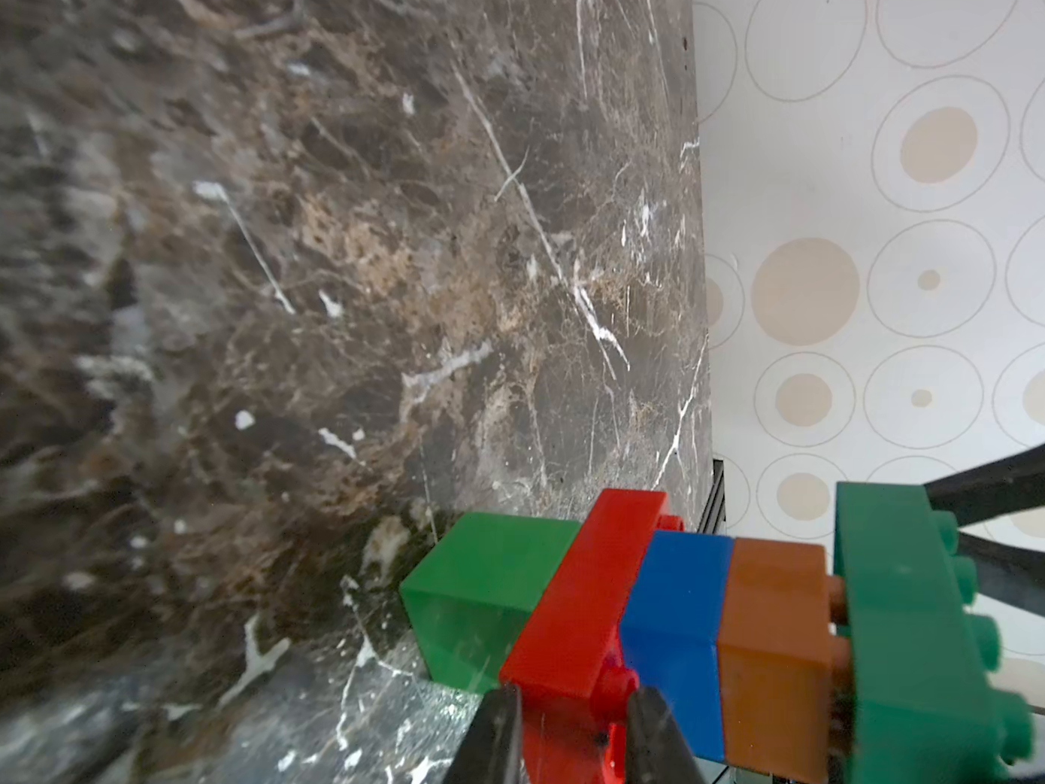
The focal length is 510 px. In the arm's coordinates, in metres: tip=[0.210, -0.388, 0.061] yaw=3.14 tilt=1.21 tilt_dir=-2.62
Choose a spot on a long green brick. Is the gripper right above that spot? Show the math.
Long green brick: pixel (472, 592)
Where the gripper would land: (569, 714)
Offset right in the picture: about 0.014 m, after correcting for the viewing angle (in raw pixels, the point is left of the landing spot)
Offset up in the picture: about 0.014 m
Picture right, in the arm's axes = (cos(yaw), sin(yaw)) = (cos(3.14), sin(3.14)) = (-1.000, 0.002)
Picture up, in the arm's axes = (-sin(yaw), cos(yaw)) = (-0.002, -1.000)
Move = offset right * picture right + offset up * picture up = 0.014 * (-1.000, 0.002) + 0.014 * (-0.002, -1.000) = (-0.014, -0.014) m
Goal = tip + move = (0.210, -0.388) + (-0.014, -0.014) = (0.196, -0.402) m
Distance to move = sqrt((-0.014)^2 + (-0.014)^2) = 0.01980 m
Lined up (within 0.02 m)? 0.01980 < 0.02, so yes
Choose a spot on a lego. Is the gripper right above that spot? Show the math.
Lego: pixel (782, 655)
Where the gripper would land: (569, 714)
Offset right in the picture: about 0.011 m
Offset up in the picture: about 0.012 m
Picture right, in the arm's axes = (cos(yaw), sin(yaw)) = (cos(3.14), sin(3.14)) = (-1.000, 0.002)
Picture up, in the arm's axes = (-sin(yaw), cos(yaw)) = (-0.002, -1.000)
Move = offset right * picture right + offset up * picture up = 0.011 * (-1.000, 0.002) + 0.012 * (-0.002, -1.000) = (-0.011, -0.012) m
Goal = tip + move = (0.210, -0.388) + (-0.011, -0.012) = (0.199, -0.400) m
Distance to move = sqrt((-0.011)^2 + (-0.012)^2) = 0.016 m
Lined up (within 0.02 m)? 0.016 < 0.02, so yes
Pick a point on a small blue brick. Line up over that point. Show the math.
Small blue brick: pixel (677, 599)
Where the gripper would land: (569, 714)
Offset right in the picture: about 0.018 m
Offset up in the picture: about 0.017 m
Picture right, in the arm's axes = (cos(yaw), sin(yaw)) = (cos(3.14), sin(3.14)) = (-1.000, 0.002)
Picture up, in the arm's axes = (-sin(yaw), cos(yaw)) = (-0.002, -1.000)
Move = offset right * picture right + offset up * picture up = 0.018 * (-1.000, 0.002) + 0.017 * (-0.002, -1.000) = (-0.018, -0.017) m
Goal = tip + move = (0.210, -0.388) + (-0.018, -0.017) = (0.192, -0.405) m
Distance to move = sqrt((-0.018)^2 + (-0.017)^2) = 0.025 m
Already lined up (within 0.02 m)? 0.025 >= 0.02, so no
